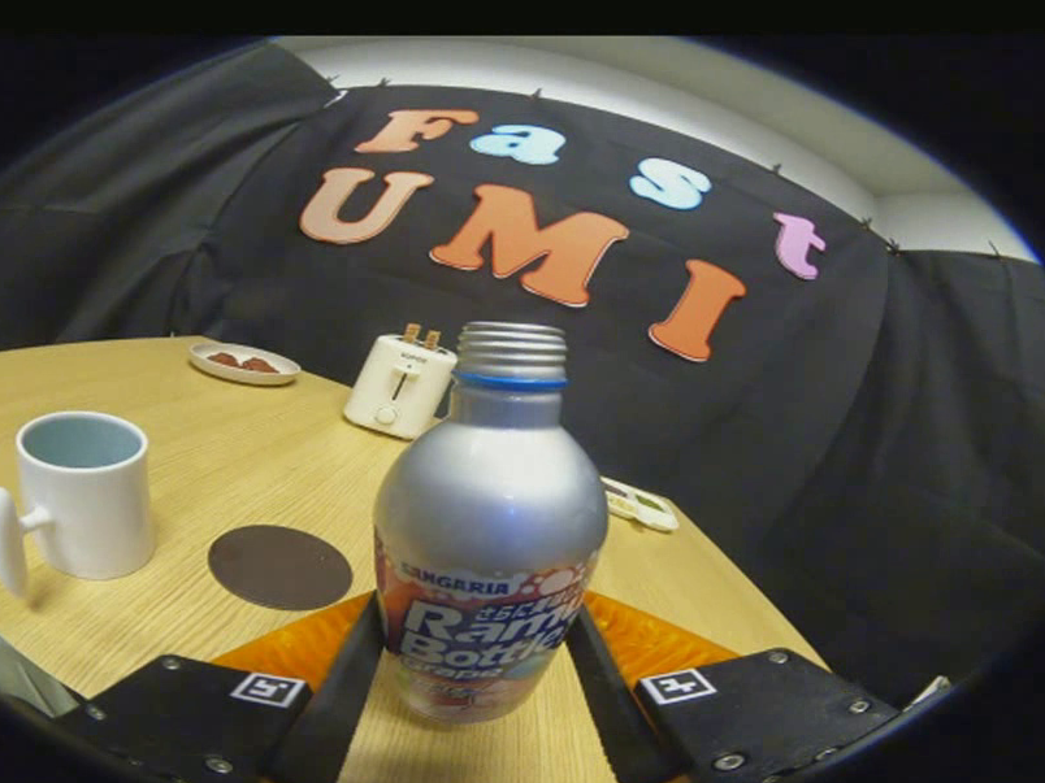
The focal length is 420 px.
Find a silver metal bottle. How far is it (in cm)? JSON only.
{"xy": [488, 500], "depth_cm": 9.7}
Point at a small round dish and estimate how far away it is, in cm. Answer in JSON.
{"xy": [269, 377], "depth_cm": 62.9}
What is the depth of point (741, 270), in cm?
70.5
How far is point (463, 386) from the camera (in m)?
0.107
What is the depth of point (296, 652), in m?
0.098
